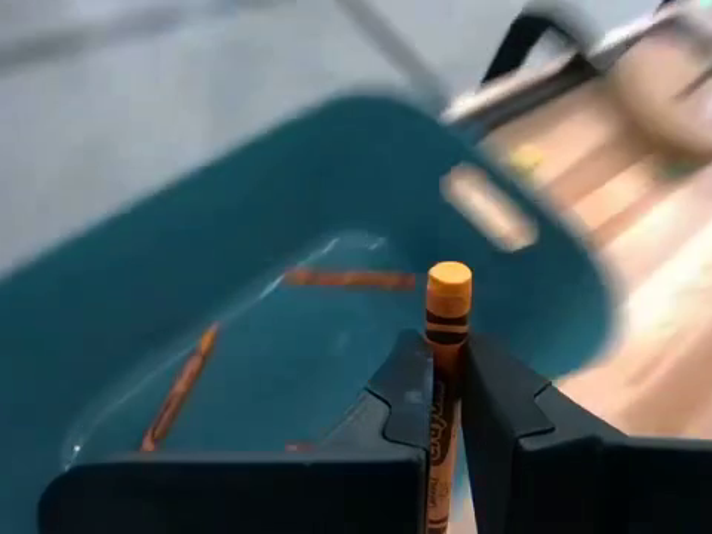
camera to the slim orange wax crayon seen at (447,319) distance pls
Use inches.
3.7 inches

From the camera, how far is point (709,465)? Use inches.
1.3 inches

Camera distance of point (499,473)? Use inches.
2.5 inches

Camera distance of point (699,110)? Use inches.
17.2 inches

Tell me the distance from the viewpoint to point (502,255). Use inches.
10.7 inches

Say the depth of point (146,502). Use inches.
1.5 inches

